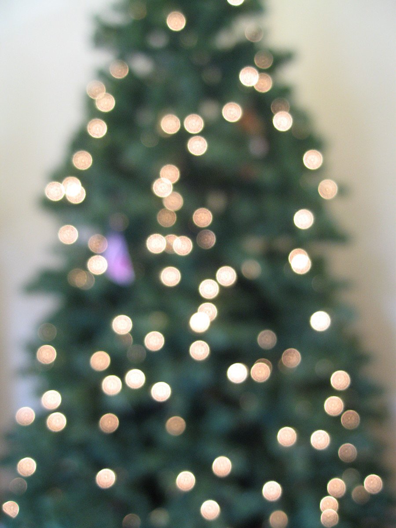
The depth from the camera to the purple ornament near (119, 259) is 1.33 m.
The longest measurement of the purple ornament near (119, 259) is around 0.13 m.
